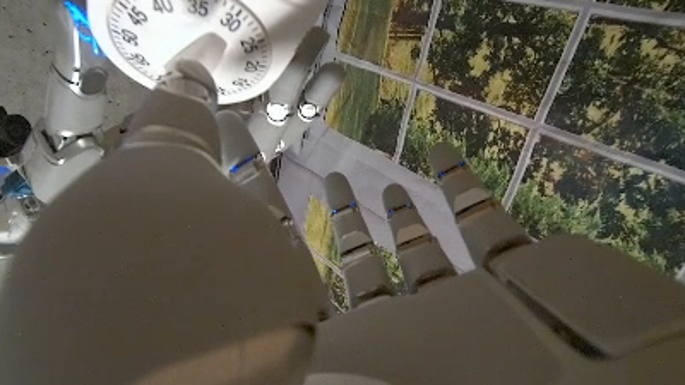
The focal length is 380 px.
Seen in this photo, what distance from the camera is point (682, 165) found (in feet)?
1.315

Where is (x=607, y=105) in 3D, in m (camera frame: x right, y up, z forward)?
(0.295, 0.089, 0.439)

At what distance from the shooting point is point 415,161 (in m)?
0.633

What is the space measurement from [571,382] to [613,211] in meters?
0.485

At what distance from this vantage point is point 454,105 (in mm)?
569

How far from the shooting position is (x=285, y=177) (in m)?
0.887

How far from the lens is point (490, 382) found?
5.4 cm

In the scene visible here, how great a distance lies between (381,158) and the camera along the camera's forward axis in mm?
683

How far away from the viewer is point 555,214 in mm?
492

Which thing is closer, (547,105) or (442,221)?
(547,105)

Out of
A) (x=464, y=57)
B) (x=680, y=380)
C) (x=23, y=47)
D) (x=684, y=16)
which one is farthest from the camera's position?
(x=23, y=47)

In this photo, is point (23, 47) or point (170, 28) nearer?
point (170, 28)

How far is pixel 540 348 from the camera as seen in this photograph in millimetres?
57

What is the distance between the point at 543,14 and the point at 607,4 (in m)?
0.064

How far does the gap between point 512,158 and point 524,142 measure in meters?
0.024

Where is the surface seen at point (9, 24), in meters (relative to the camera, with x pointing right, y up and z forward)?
(-0.579, 0.267, 0.661)

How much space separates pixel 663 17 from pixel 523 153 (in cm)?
18.0

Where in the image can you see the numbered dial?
(196, 16)
